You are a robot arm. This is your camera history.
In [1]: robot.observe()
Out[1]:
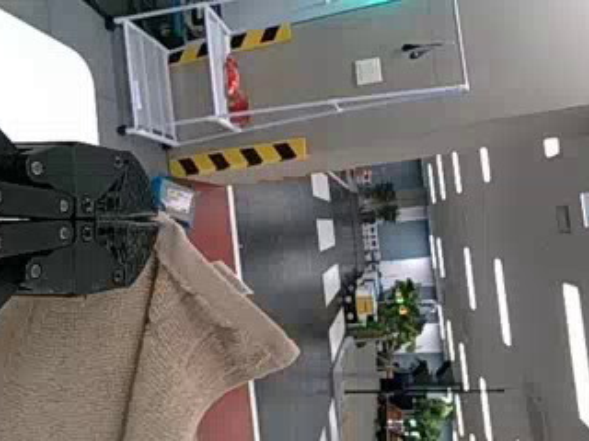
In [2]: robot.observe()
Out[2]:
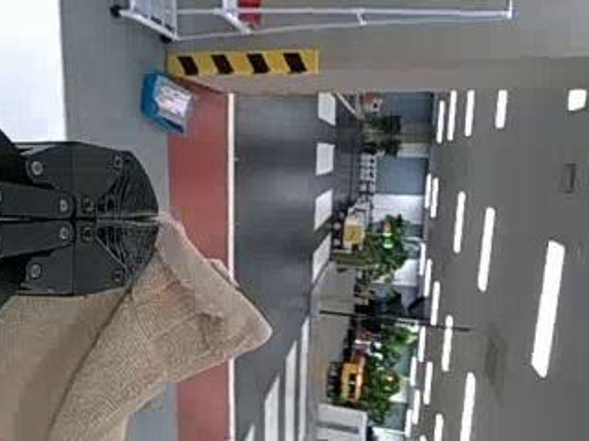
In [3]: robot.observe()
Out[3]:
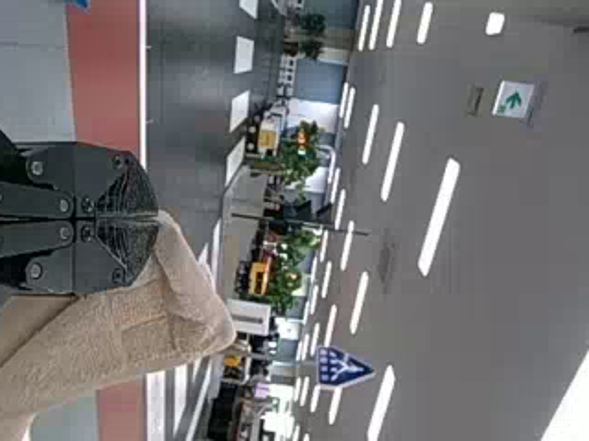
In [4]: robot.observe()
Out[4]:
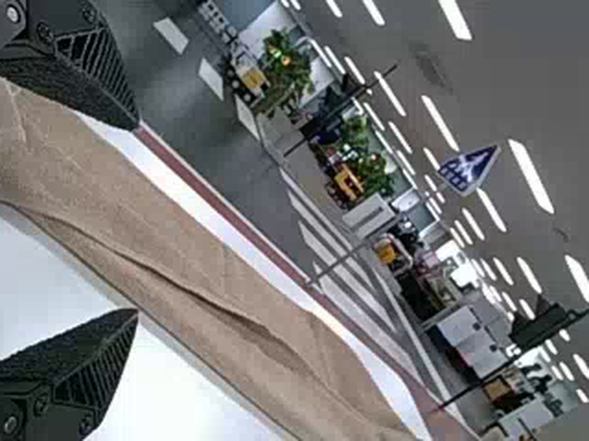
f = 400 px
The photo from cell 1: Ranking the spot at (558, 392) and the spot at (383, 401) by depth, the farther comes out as the spot at (383, 401).
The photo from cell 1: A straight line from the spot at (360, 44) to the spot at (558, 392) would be fourteen feet long.
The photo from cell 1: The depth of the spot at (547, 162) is twelve feet.
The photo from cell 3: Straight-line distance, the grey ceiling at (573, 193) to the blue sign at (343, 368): seven feet.
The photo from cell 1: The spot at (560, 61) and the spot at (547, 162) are eight feet apart.
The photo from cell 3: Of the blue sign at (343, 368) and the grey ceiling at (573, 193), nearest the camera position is the grey ceiling.
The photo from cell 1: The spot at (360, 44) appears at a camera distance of seven feet.
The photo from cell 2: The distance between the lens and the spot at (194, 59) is seven feet.
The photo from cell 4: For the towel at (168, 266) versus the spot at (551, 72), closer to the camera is the towel at (168, 266).
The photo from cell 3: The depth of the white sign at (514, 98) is nine feet.
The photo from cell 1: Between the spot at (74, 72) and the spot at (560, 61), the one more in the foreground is the spot at (74, 72).
